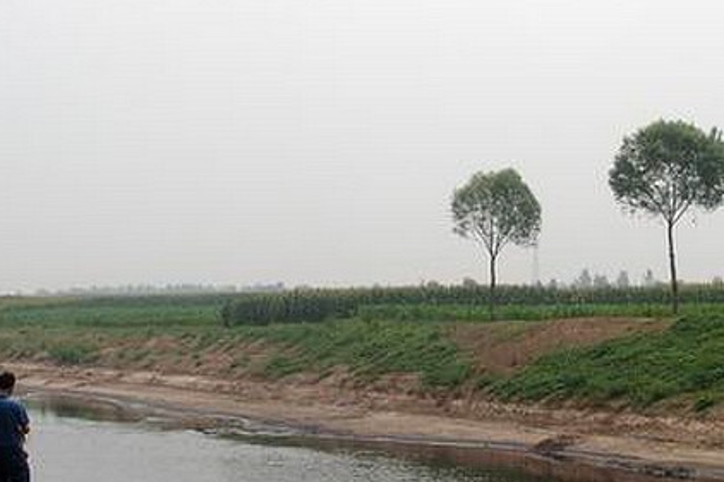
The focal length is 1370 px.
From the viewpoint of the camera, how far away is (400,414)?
171 feet

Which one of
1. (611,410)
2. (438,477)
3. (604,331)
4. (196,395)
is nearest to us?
(438,477)

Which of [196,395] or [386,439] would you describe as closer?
[386,439]

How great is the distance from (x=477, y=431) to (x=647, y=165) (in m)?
18.8

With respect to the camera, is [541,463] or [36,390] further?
[36,390]

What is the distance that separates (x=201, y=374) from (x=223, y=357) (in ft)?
8.28

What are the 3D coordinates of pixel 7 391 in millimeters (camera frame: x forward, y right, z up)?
(19837, -5113, -2184)

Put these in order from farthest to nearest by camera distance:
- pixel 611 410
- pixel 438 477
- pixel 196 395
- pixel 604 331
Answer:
pixel 196 395 > pixel 604 331 > pixel 611 410 > pixel 438 477

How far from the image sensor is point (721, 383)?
141 feet

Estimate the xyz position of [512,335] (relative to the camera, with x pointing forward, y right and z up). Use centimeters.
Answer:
(5894, 651, -409)

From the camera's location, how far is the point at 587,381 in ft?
157

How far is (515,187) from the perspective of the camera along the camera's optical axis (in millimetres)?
78061

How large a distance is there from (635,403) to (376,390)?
16045 millimetres

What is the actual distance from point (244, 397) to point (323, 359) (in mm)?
4304

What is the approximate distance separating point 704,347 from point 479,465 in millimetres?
13095

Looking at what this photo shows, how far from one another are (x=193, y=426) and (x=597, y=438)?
18.2 meters

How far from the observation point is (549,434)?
1726 inches

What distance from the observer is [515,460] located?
39294 millimetres

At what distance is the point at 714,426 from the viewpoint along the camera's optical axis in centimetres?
3987

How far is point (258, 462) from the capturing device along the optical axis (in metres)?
39.5

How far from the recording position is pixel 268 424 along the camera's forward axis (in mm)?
53150

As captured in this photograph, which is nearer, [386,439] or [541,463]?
[541,463]

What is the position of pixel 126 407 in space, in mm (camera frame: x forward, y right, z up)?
(64450, -11105, -7845)
